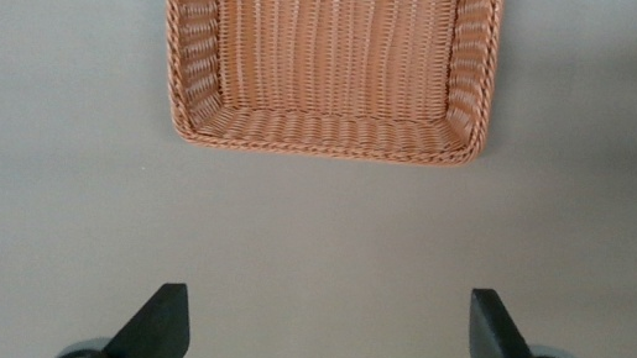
displacement to the brown basket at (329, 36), fingertip origin, gripper axes
Answer: 2.6 centimetres left, 14.0 centimetres up and 40.6 centimetres forward, gripper frame.
